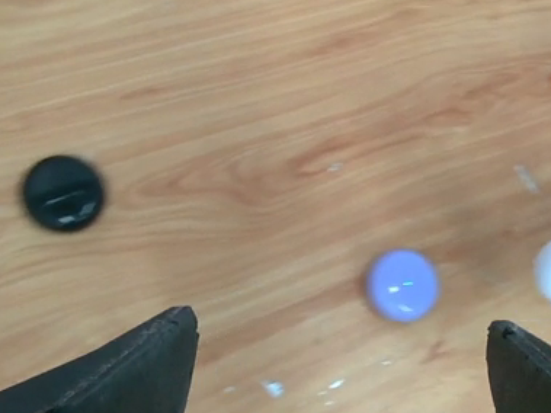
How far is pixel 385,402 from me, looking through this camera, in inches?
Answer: Approximately 14.6 inches
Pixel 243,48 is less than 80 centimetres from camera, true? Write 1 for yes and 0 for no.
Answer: 1
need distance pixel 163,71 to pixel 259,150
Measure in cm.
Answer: Approximately 8.5 centimetres
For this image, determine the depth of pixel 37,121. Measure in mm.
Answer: Approximately 388 millimetres
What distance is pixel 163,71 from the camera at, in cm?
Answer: Approximately 41.1 centimetres
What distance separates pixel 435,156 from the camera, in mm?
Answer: Approximately 426 millimetres
